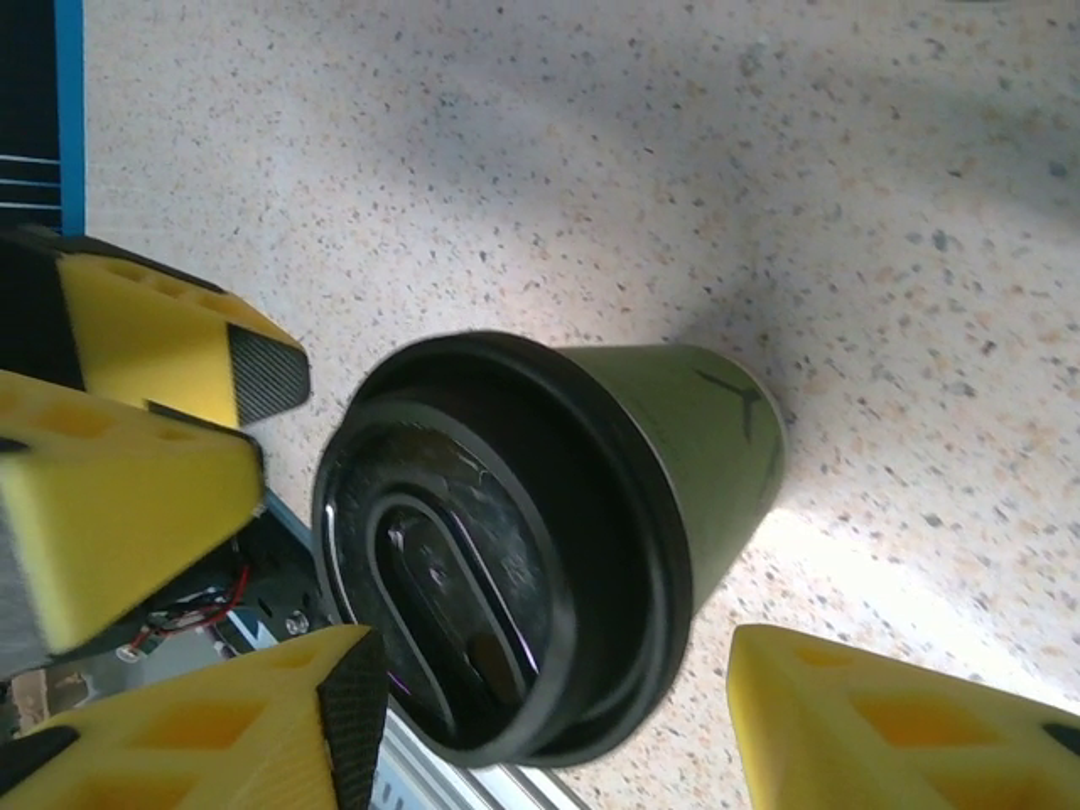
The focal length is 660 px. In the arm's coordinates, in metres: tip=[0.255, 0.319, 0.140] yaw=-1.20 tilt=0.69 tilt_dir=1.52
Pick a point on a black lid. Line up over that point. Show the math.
Black lid: at (500, 527)
Spot straight below the gripper: (606, 616)
Offset right in the picture ≈ -0.018 m
Offset up in the picture ≈ 0.012 m
Picture right, in the arm's axes = (cos(yaw), sin(yaw)) = (cos(-1.20), sin(-1.20)) = (0.362, -0.932)
Picture up, in the arm's axes = (-sin(yaw), cos(yaw)) = (0.932, 0.362)
Move = offset right * picture right + offset up * picture up = -0.018 * (0.362, -0.932) + 0.012 * (0.932, 0.362) = (0.005, 0.021) m
Target = tip + move = (0.255, 0.319) + (0.005, 0.021) = (0.260, 0.340) m
Length of the move = sqrt(0.005^2 + 0.021^2) = 0.022 m
Lined up before moving (within 0.02 m)? 0.022 >= 0.02, so no
